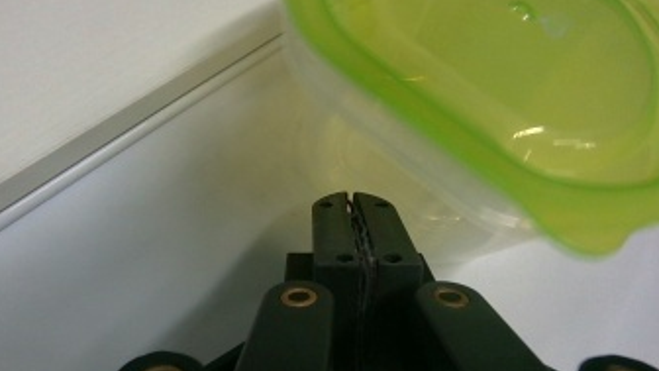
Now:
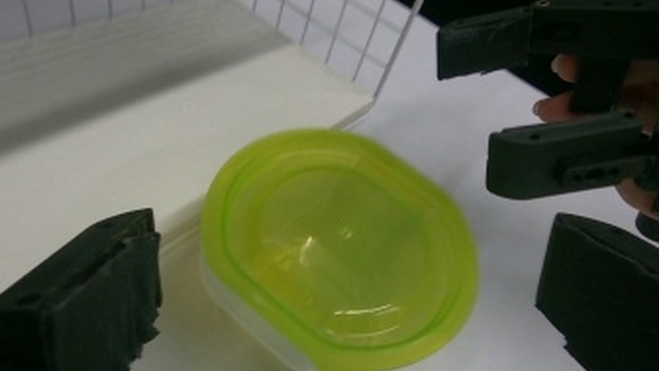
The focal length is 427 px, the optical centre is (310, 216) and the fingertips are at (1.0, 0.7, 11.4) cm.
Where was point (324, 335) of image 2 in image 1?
[525, 164]
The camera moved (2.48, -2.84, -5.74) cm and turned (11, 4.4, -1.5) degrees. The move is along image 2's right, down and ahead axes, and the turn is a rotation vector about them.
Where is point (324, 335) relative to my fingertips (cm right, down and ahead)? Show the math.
Same point in image 1: (525, 164)
Lens distortion: small
Corrected for the turn = (525, 164) rotated by (-11, -4.4, 1.5) degrees = (485, 252)
Shift in x = 485 - 324 = 161 px
Pixels from centre = 485 - 310 = 175 px
Depth = (focal length * move right - pixels from centre * move ahead) / shift = (427 * 2.48 - 175 * (-5.74)) / 161 = (1058.96 - (-1004.5)) / 161 = 2063.46 / 161 = 12.8 cm
Right of the camera = (x - centre x) * depth / focal length = (324 - 310) * 12.8 / 427 = 0.4 cm
Down from the camera = (y - centre y) * depth / focal length = (335 - 216) * 12.8 / 427 = 3.6 cm
From the fingertips = (right, down, depth) - fingertips = (0.4, 3.6, 12.8) - (1.0, 0.7, 11.4) = (-0.6, 2.9, 1.4) cm
Between the fingers? no
